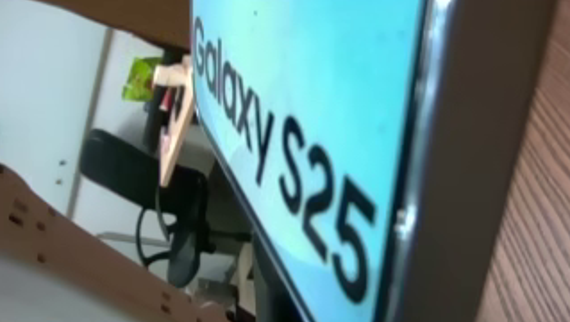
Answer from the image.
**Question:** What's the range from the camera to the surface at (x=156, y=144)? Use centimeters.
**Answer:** 249.4 centimeters.

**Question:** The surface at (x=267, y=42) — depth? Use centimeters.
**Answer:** The surface at (x=267, y=42) sits about 5.7 centimeters away.

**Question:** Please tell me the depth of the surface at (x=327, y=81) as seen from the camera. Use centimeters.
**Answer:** It's roughly 4.3 centimeters from the lens.

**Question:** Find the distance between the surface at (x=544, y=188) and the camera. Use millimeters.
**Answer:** Close to 355 millimeters.

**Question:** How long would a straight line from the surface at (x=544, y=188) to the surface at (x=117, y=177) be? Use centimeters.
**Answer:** Roughly 243.8 centimeters in a straight line.

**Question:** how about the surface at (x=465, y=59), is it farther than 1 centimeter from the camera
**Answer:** Yes

